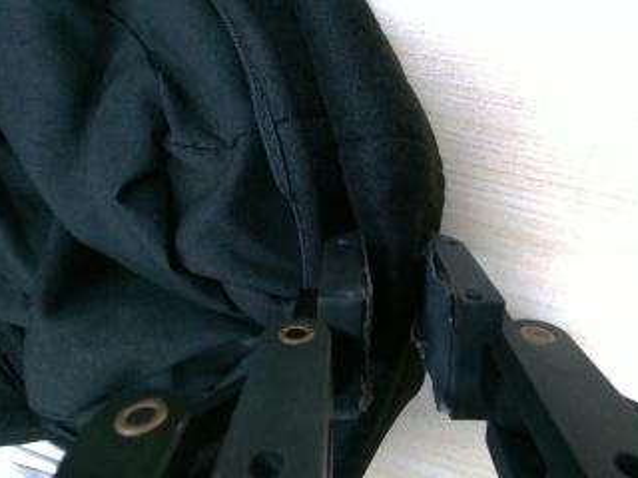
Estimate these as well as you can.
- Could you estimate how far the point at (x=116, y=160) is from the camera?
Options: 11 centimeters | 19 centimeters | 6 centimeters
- 11 centimeters
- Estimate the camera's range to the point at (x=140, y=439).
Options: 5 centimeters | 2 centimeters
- 5 centimeters
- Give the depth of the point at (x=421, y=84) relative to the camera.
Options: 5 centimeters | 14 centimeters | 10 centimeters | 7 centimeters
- 14 centimeters
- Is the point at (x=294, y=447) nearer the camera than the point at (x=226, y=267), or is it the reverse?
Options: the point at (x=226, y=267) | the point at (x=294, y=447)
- the point at (x=294, y=447)
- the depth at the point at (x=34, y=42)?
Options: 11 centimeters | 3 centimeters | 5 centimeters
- 11 centimeters
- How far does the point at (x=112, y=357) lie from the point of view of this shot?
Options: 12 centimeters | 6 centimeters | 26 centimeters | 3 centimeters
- 12 centimeters
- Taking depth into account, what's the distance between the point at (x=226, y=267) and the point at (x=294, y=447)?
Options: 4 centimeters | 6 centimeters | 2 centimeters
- 6 centimeters
